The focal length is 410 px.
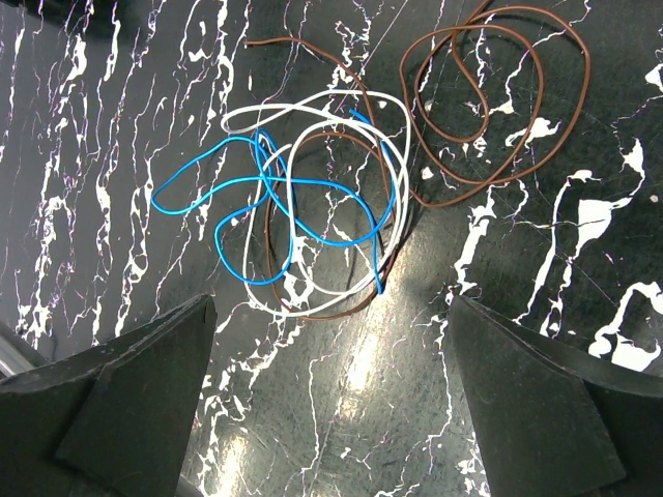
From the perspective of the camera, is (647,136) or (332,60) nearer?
(647,136)

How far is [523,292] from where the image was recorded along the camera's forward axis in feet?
0.629

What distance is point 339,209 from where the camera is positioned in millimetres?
241

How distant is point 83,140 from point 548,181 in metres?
0.388

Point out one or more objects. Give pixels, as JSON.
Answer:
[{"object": "brown cable", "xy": [497, 93]}, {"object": "blue cable", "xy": [255, 207]}, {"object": "white cable", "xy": [332, 122]}]

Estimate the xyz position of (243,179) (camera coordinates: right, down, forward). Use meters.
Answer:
(-0.062, -0.049, 0.273)

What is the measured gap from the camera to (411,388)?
0.218 m

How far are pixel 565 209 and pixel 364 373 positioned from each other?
0.439 feet

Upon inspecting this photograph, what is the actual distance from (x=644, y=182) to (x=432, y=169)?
0.092 metres

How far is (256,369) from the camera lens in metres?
0.269

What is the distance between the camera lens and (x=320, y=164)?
247 mm

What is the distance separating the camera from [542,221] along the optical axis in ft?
0.617

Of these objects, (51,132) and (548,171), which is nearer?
(548,171)

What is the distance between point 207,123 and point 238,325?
0.148 metres

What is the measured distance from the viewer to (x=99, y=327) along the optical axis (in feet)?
1.170

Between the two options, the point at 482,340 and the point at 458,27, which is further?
the point at 458,27

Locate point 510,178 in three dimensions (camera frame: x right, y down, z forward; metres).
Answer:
(0.084, -0.036, 0.194)

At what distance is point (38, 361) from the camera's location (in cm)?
40.7
